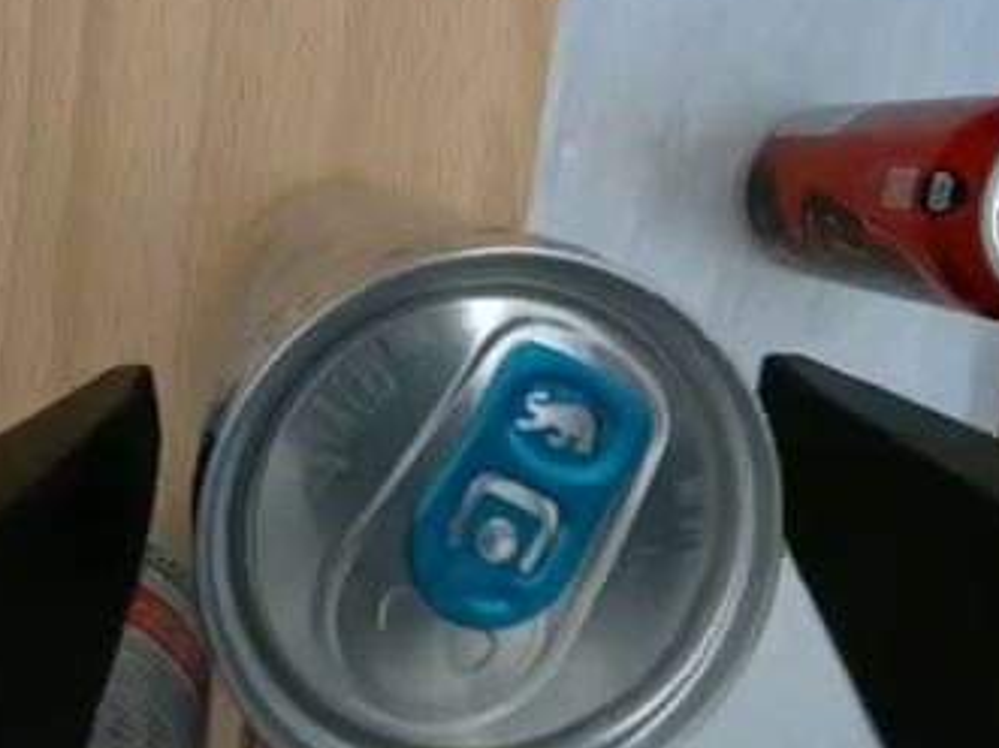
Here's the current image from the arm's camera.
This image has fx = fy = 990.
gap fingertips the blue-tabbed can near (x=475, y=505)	2.5 centimetres
